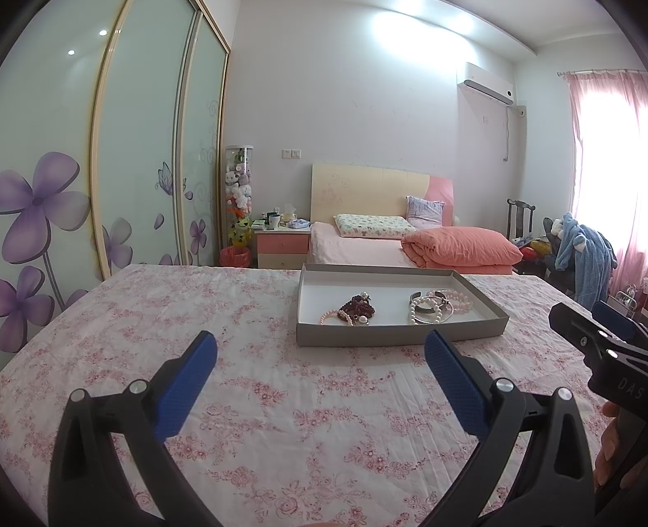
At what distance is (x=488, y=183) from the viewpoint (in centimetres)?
242.0

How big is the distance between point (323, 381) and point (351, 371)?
3.5 centimetres

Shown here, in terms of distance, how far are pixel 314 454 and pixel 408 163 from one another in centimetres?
256.4

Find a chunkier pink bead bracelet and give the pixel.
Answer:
(460,301)

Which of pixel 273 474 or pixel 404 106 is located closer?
pixel 273 474

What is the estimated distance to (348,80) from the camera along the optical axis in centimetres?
195.6

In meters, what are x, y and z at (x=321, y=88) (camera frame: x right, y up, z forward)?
(-0.015, 1.645, 1.967)

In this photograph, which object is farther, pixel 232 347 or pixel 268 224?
pixel 268 224

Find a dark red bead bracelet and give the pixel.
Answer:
[358, 305]

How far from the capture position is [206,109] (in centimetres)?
158.9

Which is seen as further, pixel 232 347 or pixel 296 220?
pixel 296 220

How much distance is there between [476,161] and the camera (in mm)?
2324

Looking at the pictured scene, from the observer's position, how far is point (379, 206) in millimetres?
2325

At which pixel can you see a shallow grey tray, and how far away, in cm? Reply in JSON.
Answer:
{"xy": [400, 333], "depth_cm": 29.8}

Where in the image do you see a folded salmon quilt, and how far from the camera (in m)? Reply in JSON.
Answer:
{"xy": [462, 246], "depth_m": 1.260}

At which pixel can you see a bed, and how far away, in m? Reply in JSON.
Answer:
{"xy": [363, 251], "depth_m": 1.643}

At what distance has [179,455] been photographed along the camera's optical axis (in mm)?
136

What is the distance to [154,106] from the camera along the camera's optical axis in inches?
36.24

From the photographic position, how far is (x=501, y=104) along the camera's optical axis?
2078mm

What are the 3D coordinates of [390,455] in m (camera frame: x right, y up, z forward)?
(0.056, -0.160, 0.161)

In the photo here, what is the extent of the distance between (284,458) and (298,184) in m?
2.296

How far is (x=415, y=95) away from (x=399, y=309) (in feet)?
8.402

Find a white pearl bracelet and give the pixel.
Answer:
[421, 311]
